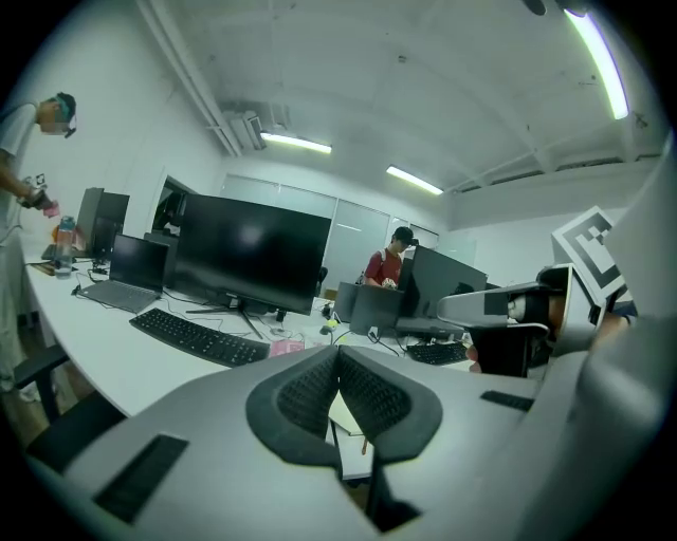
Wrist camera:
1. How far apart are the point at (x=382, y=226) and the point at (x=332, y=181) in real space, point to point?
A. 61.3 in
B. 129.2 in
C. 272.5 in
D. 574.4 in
A.
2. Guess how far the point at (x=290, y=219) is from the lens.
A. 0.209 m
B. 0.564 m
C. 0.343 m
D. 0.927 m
B.
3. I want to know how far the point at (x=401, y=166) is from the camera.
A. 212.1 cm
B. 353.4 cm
B.
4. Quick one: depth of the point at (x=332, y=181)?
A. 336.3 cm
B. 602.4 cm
A.
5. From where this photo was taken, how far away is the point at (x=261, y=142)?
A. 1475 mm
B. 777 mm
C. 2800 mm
C.
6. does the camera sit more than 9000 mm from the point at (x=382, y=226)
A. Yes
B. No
B.
